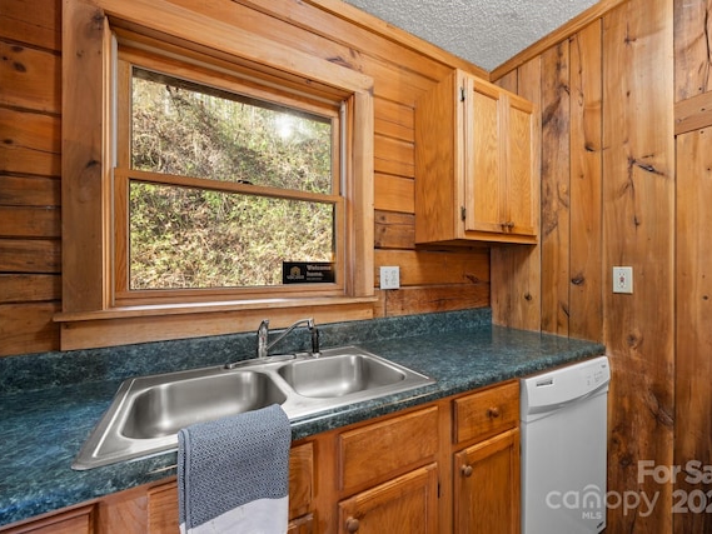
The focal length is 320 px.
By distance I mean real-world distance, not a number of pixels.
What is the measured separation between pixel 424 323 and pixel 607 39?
5.25ft

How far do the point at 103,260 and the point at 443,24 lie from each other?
6.04 ft

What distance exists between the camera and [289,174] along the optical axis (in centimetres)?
154

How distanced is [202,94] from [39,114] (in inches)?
21.0

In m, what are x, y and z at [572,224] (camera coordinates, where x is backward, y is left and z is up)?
(-1.60, -1.10, 0.22)

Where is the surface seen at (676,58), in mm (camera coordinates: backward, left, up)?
(-1254, -1291, 841)

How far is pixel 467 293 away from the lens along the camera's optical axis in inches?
75.8

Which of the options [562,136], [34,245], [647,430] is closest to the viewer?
[34,245]

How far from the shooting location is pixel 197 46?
4.14 ft

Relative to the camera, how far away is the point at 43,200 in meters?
1.07

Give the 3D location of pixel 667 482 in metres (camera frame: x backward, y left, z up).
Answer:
(-1.28, -1.28, -0.88)

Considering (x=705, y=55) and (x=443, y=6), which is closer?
(x=705, y=55)

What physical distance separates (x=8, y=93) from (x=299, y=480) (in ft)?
4.68

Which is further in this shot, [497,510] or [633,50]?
[633,50]

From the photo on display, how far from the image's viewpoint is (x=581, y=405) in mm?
1329

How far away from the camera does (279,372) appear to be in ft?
4.01

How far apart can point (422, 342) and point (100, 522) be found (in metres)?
1.25

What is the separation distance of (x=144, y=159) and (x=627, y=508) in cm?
250

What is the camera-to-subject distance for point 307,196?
1535 millimetres

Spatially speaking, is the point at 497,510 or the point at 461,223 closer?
the point at 497,510

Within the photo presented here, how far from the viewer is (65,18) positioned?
1057mm

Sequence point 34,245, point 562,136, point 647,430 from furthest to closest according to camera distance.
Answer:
point 562,136 > point 647,430 > point 34,245

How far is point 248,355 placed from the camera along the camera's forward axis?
131 cm
